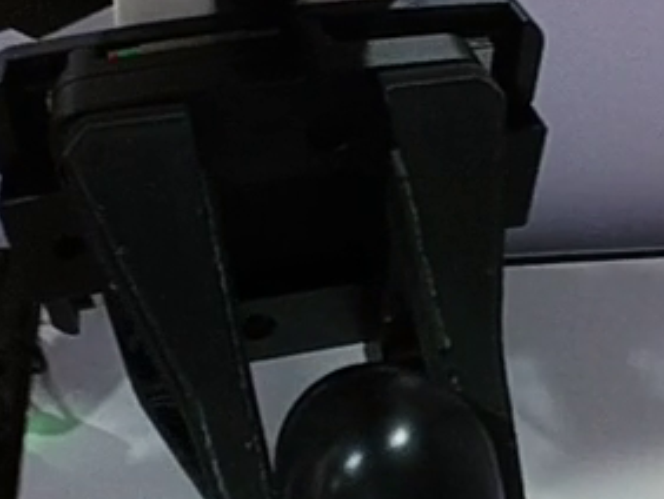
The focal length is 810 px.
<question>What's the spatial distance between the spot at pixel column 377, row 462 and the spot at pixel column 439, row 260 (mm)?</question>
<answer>~40 millimeters</answer>
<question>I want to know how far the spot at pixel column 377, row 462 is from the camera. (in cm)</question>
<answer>~7.9 centimeters</answer>
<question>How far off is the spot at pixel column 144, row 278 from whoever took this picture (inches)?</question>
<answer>~4.3 inches</answer>
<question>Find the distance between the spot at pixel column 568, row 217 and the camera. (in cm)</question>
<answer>~79.5 centimeters</answer>
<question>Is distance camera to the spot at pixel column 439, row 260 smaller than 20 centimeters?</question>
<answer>Yes</answer>
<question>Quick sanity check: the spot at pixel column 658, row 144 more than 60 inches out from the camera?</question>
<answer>No</answer>
